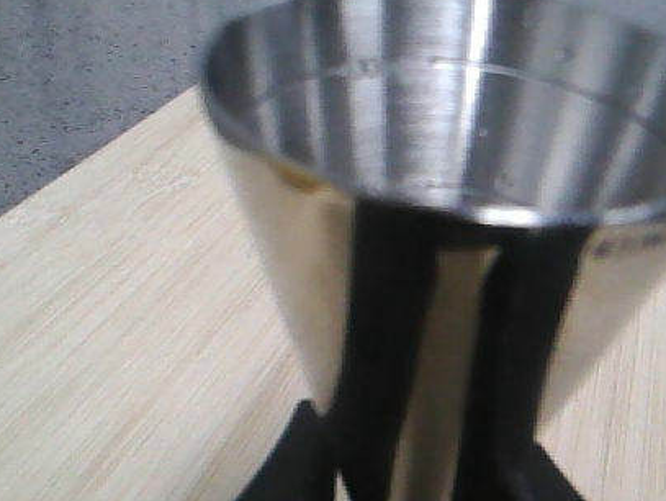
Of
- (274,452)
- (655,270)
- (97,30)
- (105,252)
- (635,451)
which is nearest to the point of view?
(655,270)

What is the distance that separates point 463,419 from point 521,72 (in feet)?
0.17

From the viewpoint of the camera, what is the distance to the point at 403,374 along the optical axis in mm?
66

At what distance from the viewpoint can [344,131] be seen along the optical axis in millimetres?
103

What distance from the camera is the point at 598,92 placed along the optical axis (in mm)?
97

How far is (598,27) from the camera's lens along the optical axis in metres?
0.10

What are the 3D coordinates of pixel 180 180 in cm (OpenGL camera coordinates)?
(-4.9, 2.3, -26.9)

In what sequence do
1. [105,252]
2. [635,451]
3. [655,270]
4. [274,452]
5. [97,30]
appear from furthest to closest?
1. [97,30]
2. [105,252]
3. [635,451]
4. [274,452]
5. [655,270]

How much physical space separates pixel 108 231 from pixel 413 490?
18.1cm

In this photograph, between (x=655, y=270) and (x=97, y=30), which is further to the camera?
(x=97, y=30)

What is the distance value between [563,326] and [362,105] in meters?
0.05

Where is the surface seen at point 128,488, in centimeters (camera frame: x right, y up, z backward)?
(-4.1, -4.9, -17.2)

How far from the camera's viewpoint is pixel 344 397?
2.90 inches

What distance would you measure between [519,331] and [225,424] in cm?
13.7

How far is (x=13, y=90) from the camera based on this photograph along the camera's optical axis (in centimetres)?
34.8

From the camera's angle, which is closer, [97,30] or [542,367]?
[542,367]

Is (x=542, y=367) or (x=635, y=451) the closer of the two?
(x=542, y=367)

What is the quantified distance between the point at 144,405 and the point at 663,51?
142 mm

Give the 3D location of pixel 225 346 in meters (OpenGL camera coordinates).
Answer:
(-0.027, -0.024, -0.209)

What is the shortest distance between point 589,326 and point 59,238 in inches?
7.88

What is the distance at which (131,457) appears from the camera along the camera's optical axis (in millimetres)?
179

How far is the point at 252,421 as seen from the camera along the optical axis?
189 mm

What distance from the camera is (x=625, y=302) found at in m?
0.07
